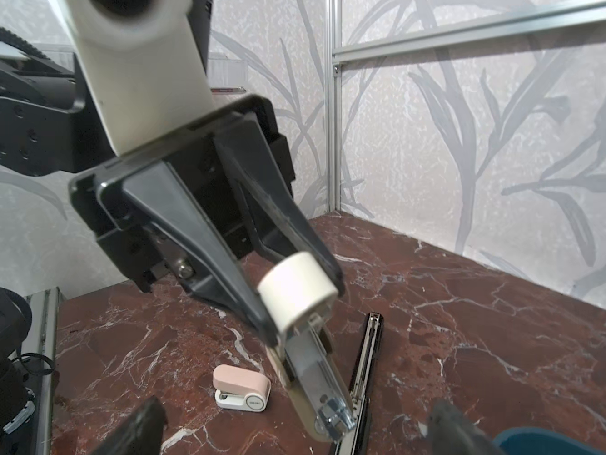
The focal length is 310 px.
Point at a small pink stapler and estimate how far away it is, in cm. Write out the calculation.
Location: (241, 386)
Opposite edges: (213, 385), (270, 392)
Size in pixels = √((270 − 213)² + (392 − 385)²) = 57 px
Physical size ≈ 6.5 cm
Depth = focal length × physical size / size in pixels = 310 × 6.5 / 57 = 35.4 cm
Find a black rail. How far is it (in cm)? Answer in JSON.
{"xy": [362, 376], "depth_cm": 35.6}
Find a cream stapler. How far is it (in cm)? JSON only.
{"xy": [298, 292], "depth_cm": 9.2}
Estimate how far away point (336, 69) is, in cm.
82.5
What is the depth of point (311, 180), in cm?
91.6
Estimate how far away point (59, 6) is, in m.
0.086
